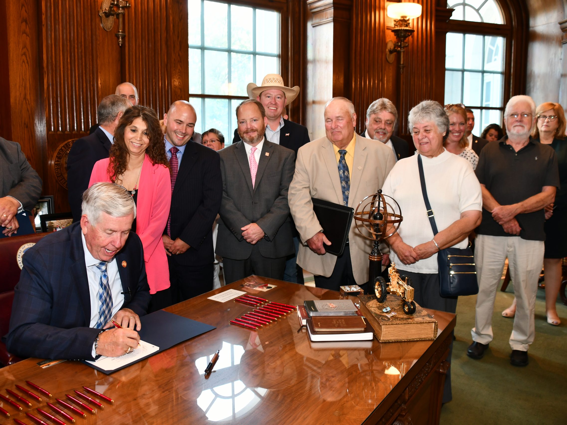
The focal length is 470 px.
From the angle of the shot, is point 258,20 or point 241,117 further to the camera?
point 258,20

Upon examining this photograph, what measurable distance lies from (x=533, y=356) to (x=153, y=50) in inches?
166

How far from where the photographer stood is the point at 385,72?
594cm

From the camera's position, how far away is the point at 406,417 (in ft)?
5.31

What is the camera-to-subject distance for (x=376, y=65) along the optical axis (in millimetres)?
5852

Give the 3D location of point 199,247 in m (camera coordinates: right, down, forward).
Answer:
(-0.56, 0.23, 3.11)

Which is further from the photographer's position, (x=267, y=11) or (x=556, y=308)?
(x=267, y=11)

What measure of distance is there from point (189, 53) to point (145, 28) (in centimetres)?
79

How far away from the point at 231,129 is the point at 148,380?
4.47m

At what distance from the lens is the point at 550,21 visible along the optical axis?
7256 mm

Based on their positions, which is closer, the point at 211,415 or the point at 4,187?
the point at 211,415

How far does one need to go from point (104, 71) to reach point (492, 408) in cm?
402

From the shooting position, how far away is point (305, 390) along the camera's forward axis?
56.5 inches

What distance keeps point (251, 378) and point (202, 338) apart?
353 mm

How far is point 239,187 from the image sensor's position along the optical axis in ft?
10.7

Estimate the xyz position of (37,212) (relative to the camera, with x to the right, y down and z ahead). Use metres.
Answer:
(-1.97, 0.00, 3.72)

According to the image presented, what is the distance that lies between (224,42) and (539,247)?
3.92 m

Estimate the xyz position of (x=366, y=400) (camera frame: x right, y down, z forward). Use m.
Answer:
(0.24, 0.56, 1.40)

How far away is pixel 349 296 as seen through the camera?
2.30 meters

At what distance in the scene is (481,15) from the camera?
24.1 ft

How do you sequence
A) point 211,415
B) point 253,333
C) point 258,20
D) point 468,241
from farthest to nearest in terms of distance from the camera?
point 258,20
point 468,241
point 253,333
point 211,415

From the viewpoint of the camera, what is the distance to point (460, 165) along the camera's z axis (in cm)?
275

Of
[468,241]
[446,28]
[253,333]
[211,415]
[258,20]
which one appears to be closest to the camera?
[211,415]
